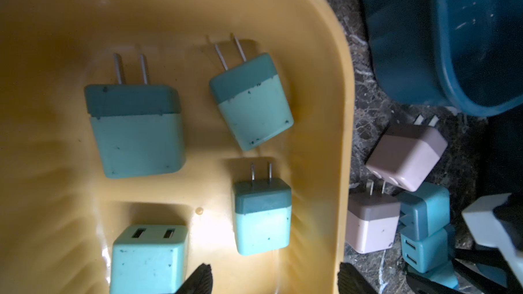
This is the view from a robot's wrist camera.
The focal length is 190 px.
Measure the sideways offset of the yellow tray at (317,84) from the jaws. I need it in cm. 2.5 to the right
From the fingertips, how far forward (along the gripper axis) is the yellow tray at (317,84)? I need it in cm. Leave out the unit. 5.6
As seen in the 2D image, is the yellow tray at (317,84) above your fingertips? yes
